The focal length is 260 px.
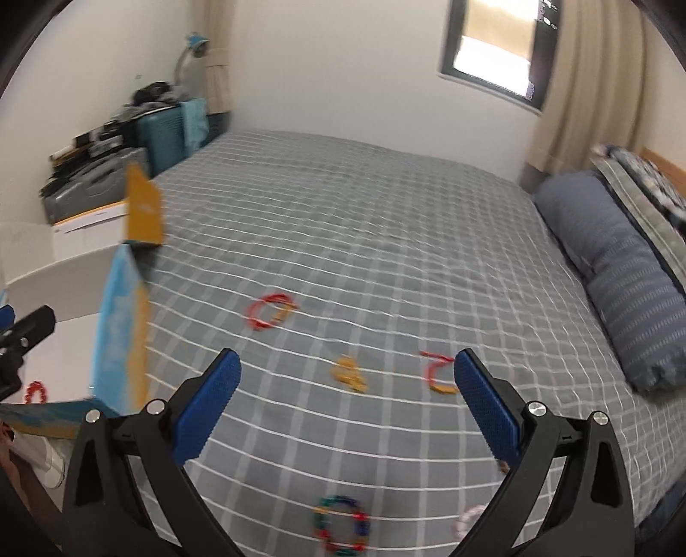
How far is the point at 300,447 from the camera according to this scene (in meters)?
0.24

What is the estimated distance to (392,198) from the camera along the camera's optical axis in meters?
0.77

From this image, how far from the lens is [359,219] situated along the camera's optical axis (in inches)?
25.42

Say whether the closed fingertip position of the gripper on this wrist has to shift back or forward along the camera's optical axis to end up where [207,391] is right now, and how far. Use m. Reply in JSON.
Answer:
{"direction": "back", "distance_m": 0.052}

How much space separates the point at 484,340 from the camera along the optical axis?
1.262ft

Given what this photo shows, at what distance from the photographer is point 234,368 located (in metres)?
0.10

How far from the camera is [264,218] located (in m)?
0.60

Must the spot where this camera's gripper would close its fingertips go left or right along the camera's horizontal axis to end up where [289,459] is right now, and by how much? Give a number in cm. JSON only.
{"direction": "left", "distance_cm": 6.6}

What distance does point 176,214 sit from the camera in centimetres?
55.9

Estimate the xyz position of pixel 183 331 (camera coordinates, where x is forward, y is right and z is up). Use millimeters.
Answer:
(318, -238, -76)

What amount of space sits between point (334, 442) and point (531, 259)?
27.72 inches

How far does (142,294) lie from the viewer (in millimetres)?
311

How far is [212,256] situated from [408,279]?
38.0 centimetres

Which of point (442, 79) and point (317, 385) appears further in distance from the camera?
point (442, 79)

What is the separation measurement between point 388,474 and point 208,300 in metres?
0.35

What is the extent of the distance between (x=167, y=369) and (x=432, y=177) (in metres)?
0.97

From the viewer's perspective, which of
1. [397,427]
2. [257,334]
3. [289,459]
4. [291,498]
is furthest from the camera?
[257,334]

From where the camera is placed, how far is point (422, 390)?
0.30 meters

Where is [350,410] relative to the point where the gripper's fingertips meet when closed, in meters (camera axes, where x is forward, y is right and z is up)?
(0.150, -0.001, -0.115)

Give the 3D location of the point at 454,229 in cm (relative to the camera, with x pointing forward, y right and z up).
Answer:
(68.7, 28.9, 13.9)

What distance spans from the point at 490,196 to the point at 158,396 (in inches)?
43.03

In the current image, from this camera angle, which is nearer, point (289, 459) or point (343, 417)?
point (289, 459)

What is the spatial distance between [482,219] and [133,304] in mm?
904

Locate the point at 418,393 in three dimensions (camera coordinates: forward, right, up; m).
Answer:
(0.302, 0.085, -0.144)

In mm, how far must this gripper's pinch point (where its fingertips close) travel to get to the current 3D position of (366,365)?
213

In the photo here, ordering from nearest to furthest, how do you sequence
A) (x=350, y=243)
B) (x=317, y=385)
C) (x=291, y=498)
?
(x=291, y=498), (x=317, y=385), (x=350, y=243)

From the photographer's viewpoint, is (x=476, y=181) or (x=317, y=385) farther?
(x=476, y=181)
